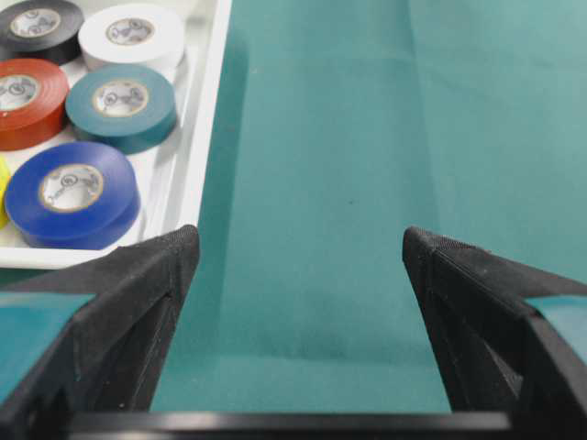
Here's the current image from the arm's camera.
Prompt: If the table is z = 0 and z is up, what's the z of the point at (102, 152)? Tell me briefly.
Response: Relative to the table, the height of the point at (102, 152) is 2.2 centimeters.

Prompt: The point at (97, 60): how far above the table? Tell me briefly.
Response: Measured up from the table, the point at (97, 60) is at 2.1 centimeters.

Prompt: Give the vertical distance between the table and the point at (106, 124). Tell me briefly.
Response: Measured up from the table, the point at (106, 124) is at 2.3 centimeters.

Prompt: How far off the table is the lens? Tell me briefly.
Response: The camera is 28.9 centimeters above the table.

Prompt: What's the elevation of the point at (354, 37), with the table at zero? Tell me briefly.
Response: The point at (354, 37) is 0.0 centimeters above the table.

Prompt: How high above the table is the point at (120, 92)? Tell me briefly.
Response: Relative to the table, the height of the point at (120, 92) is 1.8 centimeters.

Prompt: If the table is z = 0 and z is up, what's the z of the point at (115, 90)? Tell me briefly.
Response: The point at (115, 90) is 1.9 centimeters above the table.

